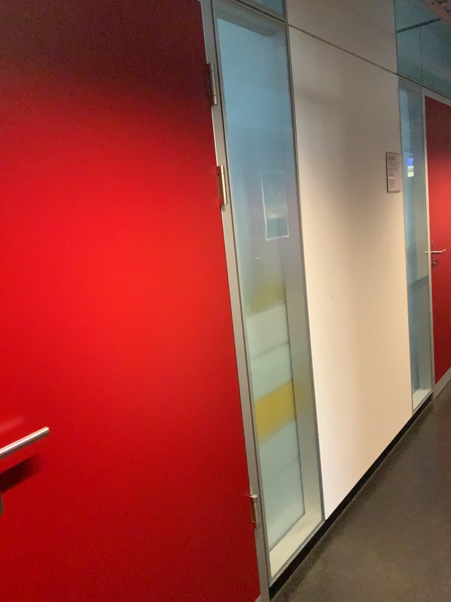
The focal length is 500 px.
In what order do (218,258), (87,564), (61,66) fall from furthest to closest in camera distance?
(218,258) → (87,564) → (61,66)

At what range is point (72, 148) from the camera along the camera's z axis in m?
1.16

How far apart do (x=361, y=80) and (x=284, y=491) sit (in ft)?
6.55

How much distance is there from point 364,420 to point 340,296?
0.72 meters

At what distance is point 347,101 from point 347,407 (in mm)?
1467

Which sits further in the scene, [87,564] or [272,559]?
[272,559]

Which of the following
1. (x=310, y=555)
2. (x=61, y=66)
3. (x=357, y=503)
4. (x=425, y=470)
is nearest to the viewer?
(x=61, y=66)

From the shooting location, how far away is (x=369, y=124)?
2.59 metres

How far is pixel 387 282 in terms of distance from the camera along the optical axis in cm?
281

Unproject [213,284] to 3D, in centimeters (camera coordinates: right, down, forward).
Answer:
(-3, -3, 161)

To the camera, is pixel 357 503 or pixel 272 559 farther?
pixel 357 503

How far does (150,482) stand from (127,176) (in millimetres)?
830

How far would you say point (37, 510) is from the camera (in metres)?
1.11

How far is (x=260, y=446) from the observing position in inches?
79.5

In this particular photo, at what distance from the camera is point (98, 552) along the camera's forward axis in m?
1.24

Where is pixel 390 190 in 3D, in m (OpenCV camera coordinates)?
(0.94, -0.59, 2.84)

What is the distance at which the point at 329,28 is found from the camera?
7.19 feet

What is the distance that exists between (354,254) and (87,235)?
160 cm

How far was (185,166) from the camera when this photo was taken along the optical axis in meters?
1.48

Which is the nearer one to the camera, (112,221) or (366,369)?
(112,221)

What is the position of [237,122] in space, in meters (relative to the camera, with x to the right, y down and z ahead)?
(0.05, -0.64, 1.85)

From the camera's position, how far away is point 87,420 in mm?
1210

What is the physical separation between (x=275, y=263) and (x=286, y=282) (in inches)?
3.6
